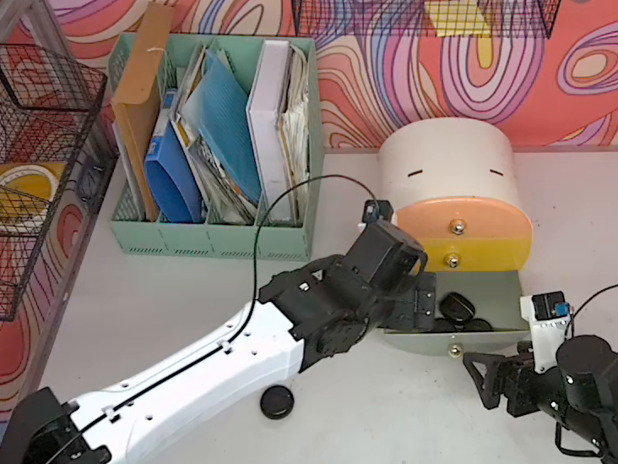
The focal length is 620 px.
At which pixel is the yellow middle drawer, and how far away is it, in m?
(450, 255), 0.899 m
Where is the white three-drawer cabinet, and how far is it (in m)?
(458, 195), 0.830 m
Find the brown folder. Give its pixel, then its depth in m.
(136, 111), 0.832 m
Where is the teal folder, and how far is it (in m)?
(216, 97), 0.951 m
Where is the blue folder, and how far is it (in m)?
(169, 177), 0.932 m
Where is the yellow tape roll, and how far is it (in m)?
(18, 195), 0.710 m
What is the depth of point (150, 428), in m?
0.439
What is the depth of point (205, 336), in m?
0.509
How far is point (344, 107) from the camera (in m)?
1.194
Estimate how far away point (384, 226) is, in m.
0.606
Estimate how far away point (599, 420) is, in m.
0.630
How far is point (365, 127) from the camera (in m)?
1.223
